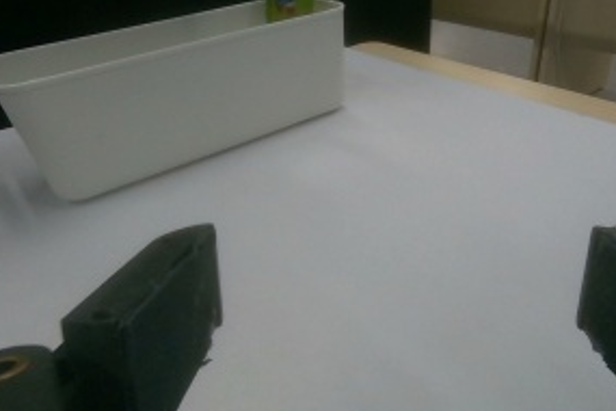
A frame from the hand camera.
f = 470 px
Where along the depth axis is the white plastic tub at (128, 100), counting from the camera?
Around 13.2in
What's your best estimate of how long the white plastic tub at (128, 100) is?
Around 10.1in
